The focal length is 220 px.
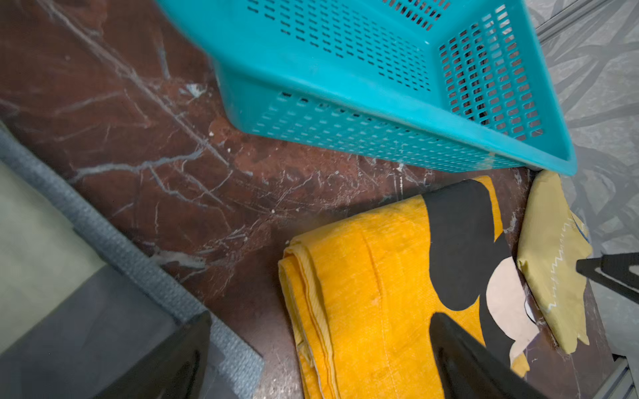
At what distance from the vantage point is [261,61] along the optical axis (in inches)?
2.72

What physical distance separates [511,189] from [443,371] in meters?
0.427

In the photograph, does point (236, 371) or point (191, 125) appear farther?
point (191, 125)

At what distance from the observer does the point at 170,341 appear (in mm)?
77

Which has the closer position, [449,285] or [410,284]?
[410,284]

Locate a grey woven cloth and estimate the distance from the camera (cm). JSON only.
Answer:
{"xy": [138, 269], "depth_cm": 11.8}

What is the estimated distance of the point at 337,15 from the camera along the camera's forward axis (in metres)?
0.251

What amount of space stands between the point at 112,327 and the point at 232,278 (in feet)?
0.194

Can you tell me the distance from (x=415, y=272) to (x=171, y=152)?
206mm

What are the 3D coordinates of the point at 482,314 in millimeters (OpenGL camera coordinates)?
(176, -117, -239)

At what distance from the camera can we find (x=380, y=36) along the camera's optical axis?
0.283 meters

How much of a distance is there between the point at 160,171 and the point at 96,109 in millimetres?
47

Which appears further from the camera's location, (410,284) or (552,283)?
(552,283)

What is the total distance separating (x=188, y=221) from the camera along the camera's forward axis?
0.142m

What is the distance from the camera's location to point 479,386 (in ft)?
0.217

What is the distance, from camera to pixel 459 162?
9.08 inches

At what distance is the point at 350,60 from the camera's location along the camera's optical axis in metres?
0.246

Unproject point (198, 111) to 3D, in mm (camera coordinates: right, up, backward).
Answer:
(-85, 58, -159)
